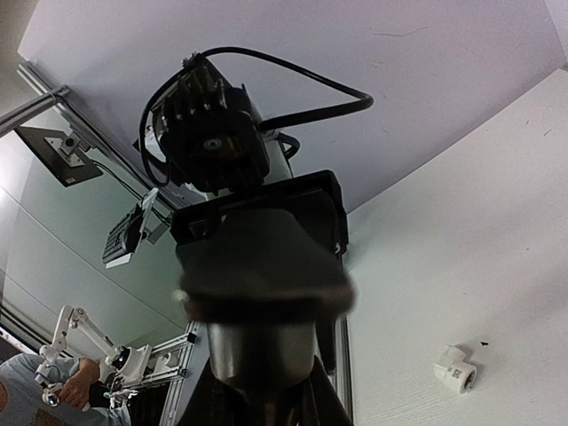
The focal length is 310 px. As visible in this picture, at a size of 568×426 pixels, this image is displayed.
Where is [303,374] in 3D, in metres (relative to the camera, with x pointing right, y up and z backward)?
(0.007, -0.042, -0.072)

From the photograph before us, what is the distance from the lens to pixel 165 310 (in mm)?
1759

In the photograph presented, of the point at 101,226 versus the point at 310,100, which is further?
the point at 101,226

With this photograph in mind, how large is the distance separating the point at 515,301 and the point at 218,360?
42.1cm

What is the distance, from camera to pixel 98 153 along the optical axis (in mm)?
777

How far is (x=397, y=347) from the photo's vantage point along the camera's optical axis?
16.28 inches

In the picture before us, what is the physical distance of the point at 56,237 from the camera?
1.502m

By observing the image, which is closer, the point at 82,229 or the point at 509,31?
the point at 509,31

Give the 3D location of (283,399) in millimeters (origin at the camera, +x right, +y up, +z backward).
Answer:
(2, -49, -71)

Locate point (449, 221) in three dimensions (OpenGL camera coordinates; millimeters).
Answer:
(311, -14, -494)

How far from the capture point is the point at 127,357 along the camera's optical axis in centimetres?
90.8

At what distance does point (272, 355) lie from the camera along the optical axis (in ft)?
0.220

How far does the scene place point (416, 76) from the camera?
1.822 ft

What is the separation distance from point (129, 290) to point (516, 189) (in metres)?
1.903

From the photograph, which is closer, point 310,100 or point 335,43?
point 335,43

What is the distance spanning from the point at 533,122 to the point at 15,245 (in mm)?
2698

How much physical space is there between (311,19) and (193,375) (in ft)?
2.932

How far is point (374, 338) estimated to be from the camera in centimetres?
45.5

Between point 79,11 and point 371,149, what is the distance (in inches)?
30.28

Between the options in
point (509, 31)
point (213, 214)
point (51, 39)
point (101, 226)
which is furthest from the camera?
point (101, 226)

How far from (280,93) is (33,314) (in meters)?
3.128

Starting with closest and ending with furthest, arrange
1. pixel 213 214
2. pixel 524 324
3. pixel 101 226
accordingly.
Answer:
1. pixel 213 214
2. pixel 524 324
3. pixel 101 226

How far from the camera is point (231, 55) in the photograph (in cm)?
57.1
